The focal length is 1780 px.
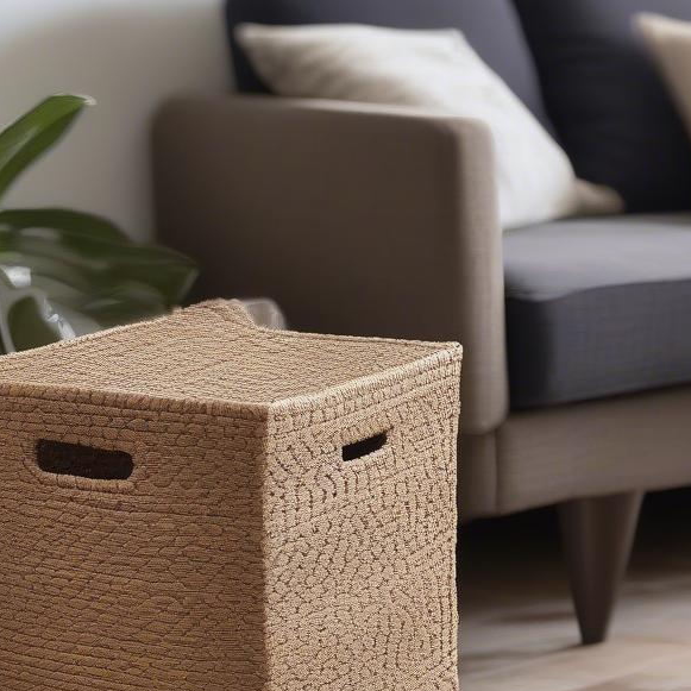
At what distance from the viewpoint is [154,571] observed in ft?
5.09

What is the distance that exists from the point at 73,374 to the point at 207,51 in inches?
50.0

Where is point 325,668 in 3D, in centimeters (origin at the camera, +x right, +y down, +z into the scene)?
(-2, 29, 160)

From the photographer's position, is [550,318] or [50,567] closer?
[50,567]

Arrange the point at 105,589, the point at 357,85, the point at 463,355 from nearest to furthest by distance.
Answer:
the point at 105,589 → the point at 463,355 → the point at 357,85

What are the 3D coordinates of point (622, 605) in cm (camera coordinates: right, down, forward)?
(39, 37, 249)

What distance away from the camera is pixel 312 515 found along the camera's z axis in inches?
61.7

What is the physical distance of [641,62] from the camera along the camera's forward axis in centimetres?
305

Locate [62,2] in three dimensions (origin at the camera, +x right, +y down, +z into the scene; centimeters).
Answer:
(-42, -51, 267)

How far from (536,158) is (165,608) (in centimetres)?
140

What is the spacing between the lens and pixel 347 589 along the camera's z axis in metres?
1.63

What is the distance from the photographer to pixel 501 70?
2949 millimetres

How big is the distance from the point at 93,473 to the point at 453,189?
607 millimetres

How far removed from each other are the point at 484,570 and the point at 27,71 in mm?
1015

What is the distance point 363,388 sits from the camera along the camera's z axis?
5.36ft

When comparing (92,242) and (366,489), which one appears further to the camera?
(92,242)

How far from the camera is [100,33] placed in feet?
8.94

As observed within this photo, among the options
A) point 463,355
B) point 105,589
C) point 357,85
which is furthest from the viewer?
point 357,85

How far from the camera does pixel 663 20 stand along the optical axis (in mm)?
3060

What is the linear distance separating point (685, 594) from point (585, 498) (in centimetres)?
36

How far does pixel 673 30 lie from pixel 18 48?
110 centimetres

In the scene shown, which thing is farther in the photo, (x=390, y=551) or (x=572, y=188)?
(x=572, y=188)

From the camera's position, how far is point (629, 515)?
2.31 m
